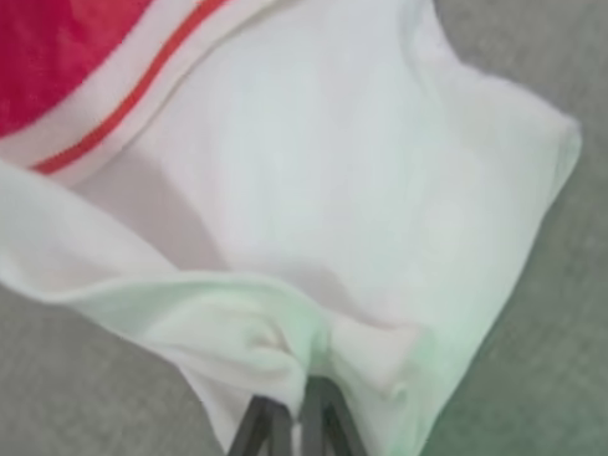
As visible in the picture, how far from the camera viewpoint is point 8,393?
13.1cm

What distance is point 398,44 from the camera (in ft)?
0.397

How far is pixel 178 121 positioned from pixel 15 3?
0.048m

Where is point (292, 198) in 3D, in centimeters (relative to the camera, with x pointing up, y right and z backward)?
(0.6, -0.2, -12.2)

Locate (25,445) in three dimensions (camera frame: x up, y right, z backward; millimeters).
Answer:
(-47, -60, -128)

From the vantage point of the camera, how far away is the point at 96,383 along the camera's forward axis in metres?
0.127

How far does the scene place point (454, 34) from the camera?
0.128 meters

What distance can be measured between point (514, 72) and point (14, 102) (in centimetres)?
10.5

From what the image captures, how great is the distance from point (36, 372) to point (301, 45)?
3.49 inches

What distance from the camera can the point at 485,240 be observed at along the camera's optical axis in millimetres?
112

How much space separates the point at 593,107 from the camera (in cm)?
12.0

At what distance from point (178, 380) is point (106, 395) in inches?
0.65

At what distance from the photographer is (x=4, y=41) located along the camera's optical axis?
0.456 feet

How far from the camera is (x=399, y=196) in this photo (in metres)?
0.118

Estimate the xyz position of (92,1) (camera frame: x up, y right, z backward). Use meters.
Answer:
(0.048, -0.045, -0.136)

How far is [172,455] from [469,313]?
2.55 inches

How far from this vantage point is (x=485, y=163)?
0.112 metres

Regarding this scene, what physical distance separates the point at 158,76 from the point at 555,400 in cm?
10.0
